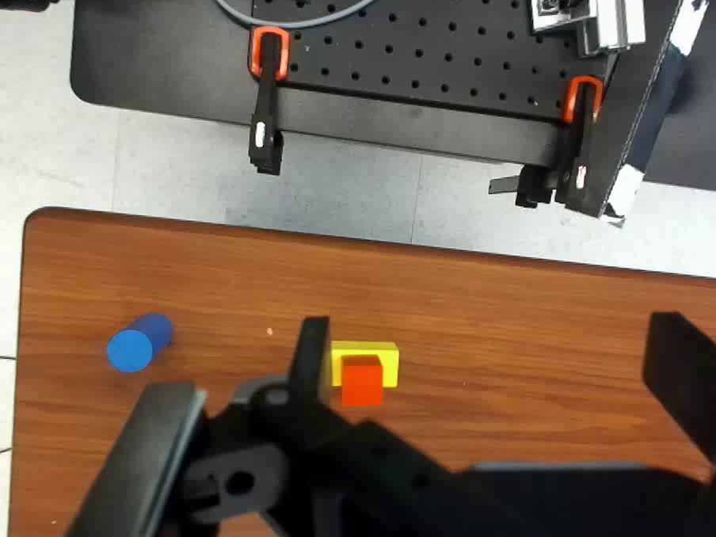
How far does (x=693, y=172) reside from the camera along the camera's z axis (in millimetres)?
550

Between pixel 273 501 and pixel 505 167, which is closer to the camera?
pixel 273 501

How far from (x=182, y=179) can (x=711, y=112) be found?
93.9 centimetres

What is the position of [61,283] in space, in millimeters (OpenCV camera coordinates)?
(-226, 12, 460)

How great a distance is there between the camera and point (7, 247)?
1183 millimetres

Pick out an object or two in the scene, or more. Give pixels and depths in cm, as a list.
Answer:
- yellow block [388, 365]: 44.8 cm
- black perforated platform [420, 62]: 48.8 cm

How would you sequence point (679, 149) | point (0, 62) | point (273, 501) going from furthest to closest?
point (0, 62) → point (679, 149) → point (273, 501)

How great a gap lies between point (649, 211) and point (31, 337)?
1171 mm

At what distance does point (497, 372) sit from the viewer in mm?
489

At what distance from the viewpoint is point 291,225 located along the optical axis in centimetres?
120.5

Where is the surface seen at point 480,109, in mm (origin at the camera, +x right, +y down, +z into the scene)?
(108, -140, 507)

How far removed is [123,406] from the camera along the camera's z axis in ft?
1.57

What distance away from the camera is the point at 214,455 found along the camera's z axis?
0.11m

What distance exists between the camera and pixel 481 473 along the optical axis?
0.10 metres

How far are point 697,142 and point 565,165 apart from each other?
0.16 metres

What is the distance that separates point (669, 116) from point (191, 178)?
89.7cm

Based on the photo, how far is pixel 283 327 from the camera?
0.47 meters

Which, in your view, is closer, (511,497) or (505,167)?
(511,497)
